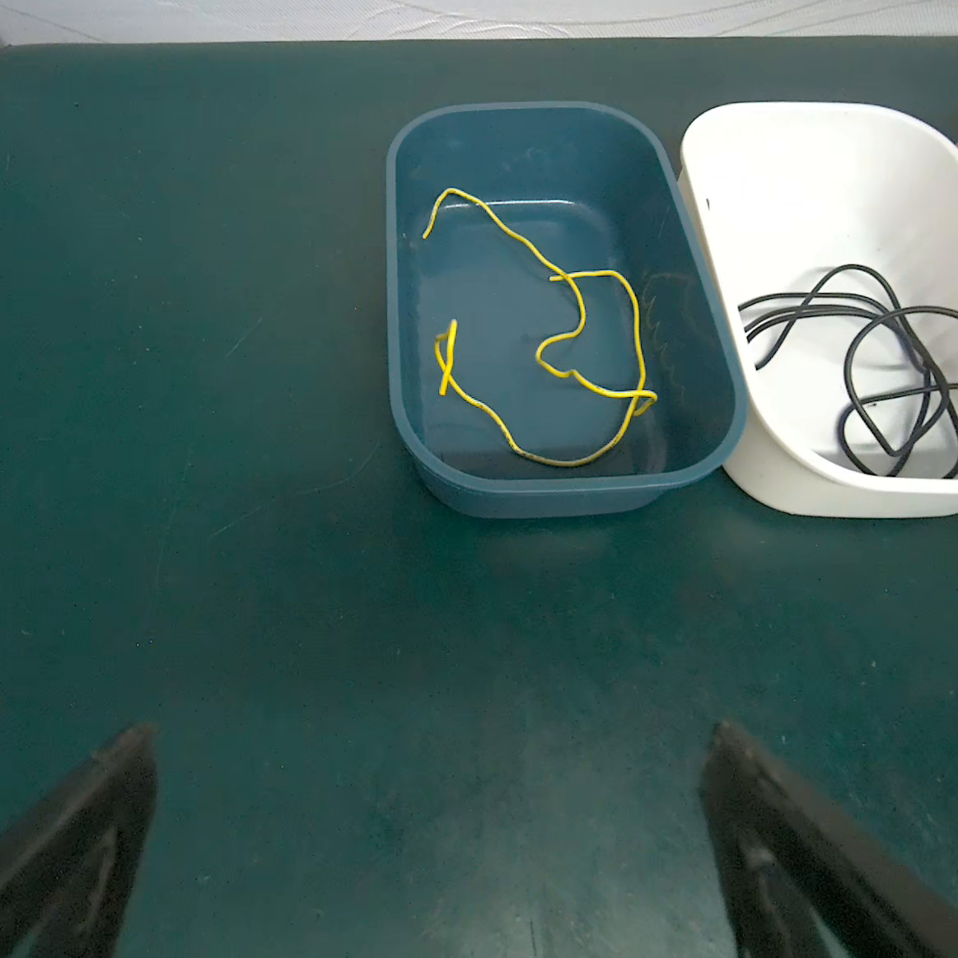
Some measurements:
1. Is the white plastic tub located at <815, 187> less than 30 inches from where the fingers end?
yes
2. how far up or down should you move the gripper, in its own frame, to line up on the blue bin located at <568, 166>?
3.1 inches up
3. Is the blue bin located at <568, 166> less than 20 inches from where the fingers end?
yes
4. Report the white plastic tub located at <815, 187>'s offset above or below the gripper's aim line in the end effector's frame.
2.6 inches up
